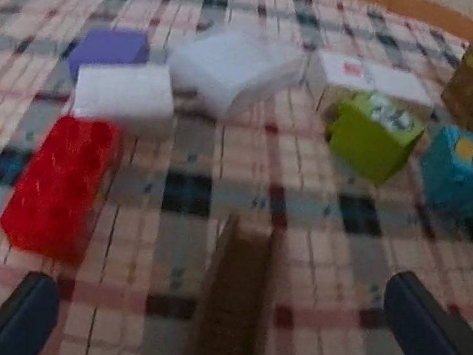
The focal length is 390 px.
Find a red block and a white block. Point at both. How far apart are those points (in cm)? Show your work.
Red block: pixel (51, 212), depth: about 13.1 cm
White block: pixel (133, 97), depth: about 18.2 cm
Gap across the image: about 5.3 cm
Depth gap = 18.2 - 13.1 = 5.1 cm
Distance = sqrt(gap across the image^2 + depth gap^2) = sqrt(5.3^2 + 5.1^2) = 7.4 cm
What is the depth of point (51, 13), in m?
0.277
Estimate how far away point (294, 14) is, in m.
0.341
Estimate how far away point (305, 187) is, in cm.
19.0
